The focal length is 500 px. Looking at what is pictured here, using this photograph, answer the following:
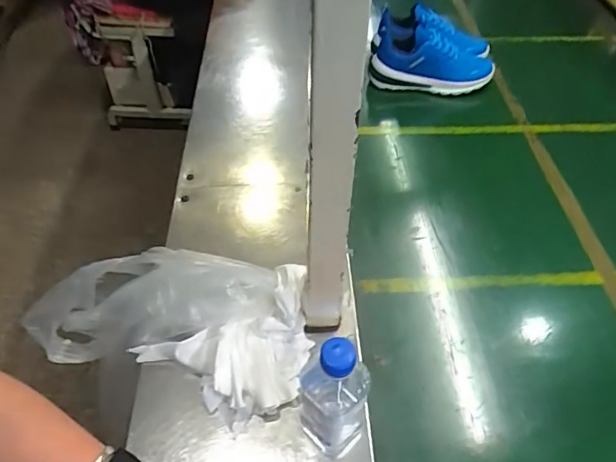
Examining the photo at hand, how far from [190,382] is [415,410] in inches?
10.60

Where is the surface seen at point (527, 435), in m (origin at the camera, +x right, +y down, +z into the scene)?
(0.252, 0.235, 0.570)

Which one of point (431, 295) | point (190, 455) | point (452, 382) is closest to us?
point (190, 455)

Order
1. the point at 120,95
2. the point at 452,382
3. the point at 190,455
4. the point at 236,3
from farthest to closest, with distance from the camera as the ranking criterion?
the point at 120,95 > the point at 236,3 > the point at 452,382 > the point at 190,455

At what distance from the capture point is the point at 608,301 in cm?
69.1

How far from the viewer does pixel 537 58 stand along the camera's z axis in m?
1.199

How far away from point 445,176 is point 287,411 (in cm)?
52.2

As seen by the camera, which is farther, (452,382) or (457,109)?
(457,109)

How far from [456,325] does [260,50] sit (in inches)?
29.95

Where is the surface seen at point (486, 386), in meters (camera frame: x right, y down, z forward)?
(0.220, 0.192, 0.615)

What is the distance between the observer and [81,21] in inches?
63.73

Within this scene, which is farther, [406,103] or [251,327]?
[406,103]

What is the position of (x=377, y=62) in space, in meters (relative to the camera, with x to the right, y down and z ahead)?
(0.141, -0.343, 1.015)

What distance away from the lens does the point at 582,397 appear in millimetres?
601

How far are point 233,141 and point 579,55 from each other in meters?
0.891

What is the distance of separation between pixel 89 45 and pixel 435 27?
1220 millimetres

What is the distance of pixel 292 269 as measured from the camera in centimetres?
61.6

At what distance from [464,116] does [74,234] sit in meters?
1.282

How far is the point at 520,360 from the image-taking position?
63.8 cm

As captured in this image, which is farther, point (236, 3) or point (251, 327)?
point (236, 3)

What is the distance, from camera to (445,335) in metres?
0.652

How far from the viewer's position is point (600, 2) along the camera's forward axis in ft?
4.484

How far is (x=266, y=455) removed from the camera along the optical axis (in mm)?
532
